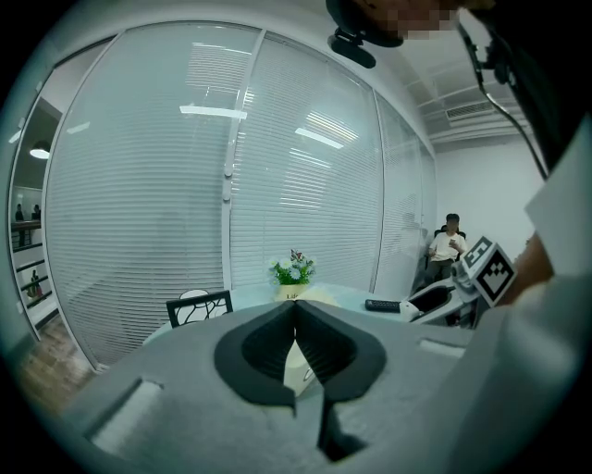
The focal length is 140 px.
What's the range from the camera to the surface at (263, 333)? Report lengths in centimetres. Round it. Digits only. 7
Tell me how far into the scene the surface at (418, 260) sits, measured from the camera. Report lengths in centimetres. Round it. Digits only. 166
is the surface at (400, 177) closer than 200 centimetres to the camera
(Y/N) Y
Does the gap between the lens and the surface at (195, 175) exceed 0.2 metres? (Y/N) Y
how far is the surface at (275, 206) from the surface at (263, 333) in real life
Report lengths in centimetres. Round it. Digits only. 60
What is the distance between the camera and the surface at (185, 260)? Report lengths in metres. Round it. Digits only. 0.47
